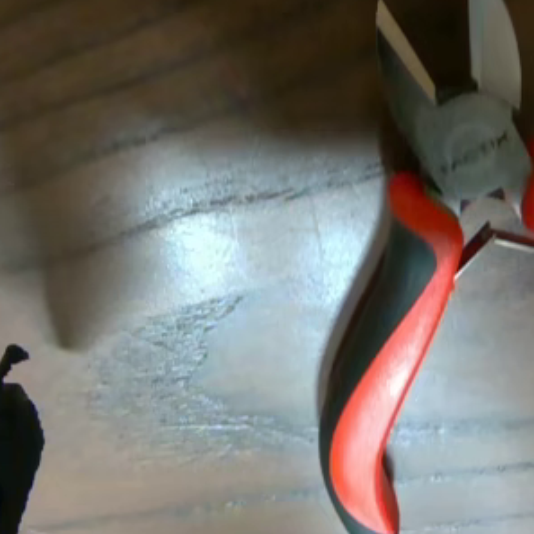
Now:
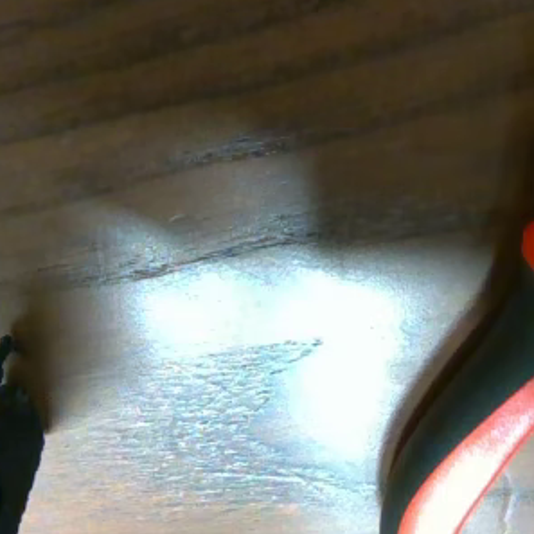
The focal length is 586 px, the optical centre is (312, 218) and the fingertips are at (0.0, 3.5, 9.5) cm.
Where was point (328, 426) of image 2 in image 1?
[264, 375]
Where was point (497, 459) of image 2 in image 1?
[396, 392]
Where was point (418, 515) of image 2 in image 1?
[341, 453]
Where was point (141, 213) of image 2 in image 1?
[66, 199]
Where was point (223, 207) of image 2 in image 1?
[135, 186]
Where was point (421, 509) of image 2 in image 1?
[342, 442]
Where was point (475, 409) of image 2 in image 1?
[372, 345]
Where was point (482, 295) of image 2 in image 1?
[374, 243]
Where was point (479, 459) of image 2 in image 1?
[381, 394]
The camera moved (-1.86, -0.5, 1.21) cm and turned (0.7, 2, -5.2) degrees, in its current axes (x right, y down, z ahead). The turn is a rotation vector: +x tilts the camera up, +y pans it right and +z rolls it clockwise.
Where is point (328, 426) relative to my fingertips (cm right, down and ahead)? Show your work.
Match in image 1: (264, 375)
Lens distortion: small
Corrected for the turn = (264, 375) rotated by (-0.7, -2, 5.2) degrees = (229, 377)
Disparity in x = 229 − 328 = -99 px
Pixels from centre = 229 − 312 = -83 px
Depth = (focal length × move right − pixels from centre × move ahead) / disparity = (586 × (-1.86) − (-83) × 1.21) / (-99) = (-1089.96 − (-100.43)) / (-99) = -989.53 / (-99) = 10.0 cm
Right of the camera = (x − centre x) × depth / focal length = (328 − 312) × 10.0 / 586 = 0.3 cm
Down from the camera = (y − centre y) × depth / focal length = (426 − 218) × 10.0 / 586 = 3.5 cm
From the fingertips = (right, down, depth) − fingertips = (0.3, 3.5, 10.0) − (0.0, 3.5, 9.5) = (0.3, 0.0, 0.5) cm
Between the fingers? yes
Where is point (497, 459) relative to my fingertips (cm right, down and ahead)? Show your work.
Match in image 1: (396, 392)
Lens distortion: small
Corrected for the turn = (396, 392) rotated by (-0.7, -2, 5.2) degrees = (359, 405)
Disparity in x = 359 − 497 = -138 px
Pixels from centre = 359 − 312 = 47 px
Depth = (focal length × move right − pixels from centre × move ahead) / disparity = (586 × (-1.86) − 47 × 1.21) / (-138) = (-1089.96 − 56.87) / (-138) = -1146.83 / (-138) = 8.3 cm
Right of the camera = (x − centre x) × depth / focal length = (497 − 312) × 8.3 / 586 = 2.6 cm
Down from the camera = (y − centre y) × depth / focal length = (459 − 218) × 8.3 / 586 = 3.4 cm
From the fingertips = (right, down, depth) − fingertips = (2.6, 3.4, 8.3) − (0.0, 3.5, 9.5) = (2.6, -0.1, -1.2) cm
Between the fingers? maybe
